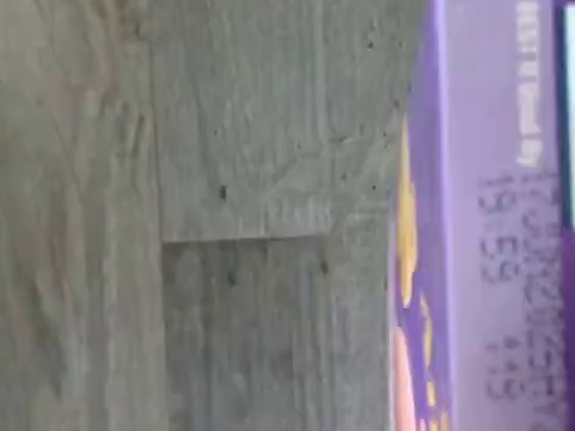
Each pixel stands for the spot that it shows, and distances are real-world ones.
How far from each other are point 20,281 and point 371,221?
175 millimetres

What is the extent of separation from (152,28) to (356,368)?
197 mm

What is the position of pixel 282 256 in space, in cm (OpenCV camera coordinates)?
(-0.2, 2.0, 45.7)

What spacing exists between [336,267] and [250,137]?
0.08 metres

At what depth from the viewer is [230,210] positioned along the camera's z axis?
460 millimetres

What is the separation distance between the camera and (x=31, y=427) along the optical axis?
46.1cm

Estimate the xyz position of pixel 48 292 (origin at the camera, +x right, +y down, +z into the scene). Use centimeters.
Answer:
(-11.7, 3.8, 46.5)

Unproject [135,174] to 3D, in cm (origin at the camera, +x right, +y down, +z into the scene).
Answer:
(-7.5, -2.0, 46.5)

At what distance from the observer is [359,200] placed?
45.6 centimetres

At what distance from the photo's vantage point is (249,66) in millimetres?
464

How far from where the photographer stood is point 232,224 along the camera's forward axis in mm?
460

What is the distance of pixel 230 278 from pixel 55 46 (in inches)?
5.66

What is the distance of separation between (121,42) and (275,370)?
0.589ft

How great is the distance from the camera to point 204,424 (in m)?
0.46

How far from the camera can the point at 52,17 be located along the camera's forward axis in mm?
473

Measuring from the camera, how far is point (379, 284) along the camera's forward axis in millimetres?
453

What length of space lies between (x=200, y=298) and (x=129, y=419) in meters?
0.07

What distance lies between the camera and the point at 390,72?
0.46m
